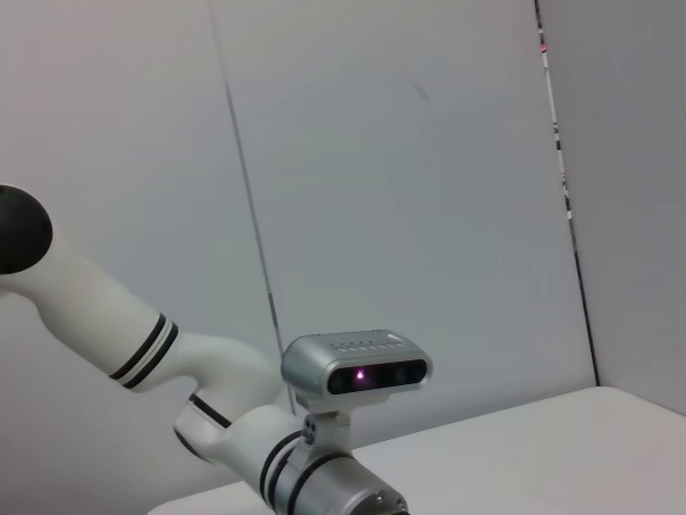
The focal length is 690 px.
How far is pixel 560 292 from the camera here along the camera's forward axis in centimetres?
92.6

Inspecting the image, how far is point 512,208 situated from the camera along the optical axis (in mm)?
906

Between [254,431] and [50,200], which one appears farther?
[50,200]

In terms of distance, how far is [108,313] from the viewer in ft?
1.668

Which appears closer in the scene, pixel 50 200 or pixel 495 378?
pixel 50 200

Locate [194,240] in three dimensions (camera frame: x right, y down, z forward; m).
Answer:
(-0.180, -0.021, 0.840)

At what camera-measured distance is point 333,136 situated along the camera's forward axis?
2.816ft

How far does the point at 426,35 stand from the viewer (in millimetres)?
864

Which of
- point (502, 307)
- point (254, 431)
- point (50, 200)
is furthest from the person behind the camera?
point (502, 307)

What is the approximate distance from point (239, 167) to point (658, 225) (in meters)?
0.492

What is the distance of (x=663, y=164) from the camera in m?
0.753

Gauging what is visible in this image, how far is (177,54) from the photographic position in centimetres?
81.6

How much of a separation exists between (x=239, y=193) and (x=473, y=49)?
0.347m

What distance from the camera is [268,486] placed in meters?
0.471

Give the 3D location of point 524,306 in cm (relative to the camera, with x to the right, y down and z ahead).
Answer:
(24.3, 6.5, 92.2)

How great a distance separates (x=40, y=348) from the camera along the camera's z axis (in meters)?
0.807

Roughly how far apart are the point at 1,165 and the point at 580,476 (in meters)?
0.714

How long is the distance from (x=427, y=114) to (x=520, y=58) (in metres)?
0.140

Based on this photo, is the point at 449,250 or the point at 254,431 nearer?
the point at 254,431

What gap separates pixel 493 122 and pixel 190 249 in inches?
16.44

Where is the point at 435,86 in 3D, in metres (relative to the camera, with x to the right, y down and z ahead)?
(0.117, -0.216, 0.873)

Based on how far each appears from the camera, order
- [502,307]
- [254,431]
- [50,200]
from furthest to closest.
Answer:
[502,307], [50,200], [254,431]

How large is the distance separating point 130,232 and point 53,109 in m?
0.162
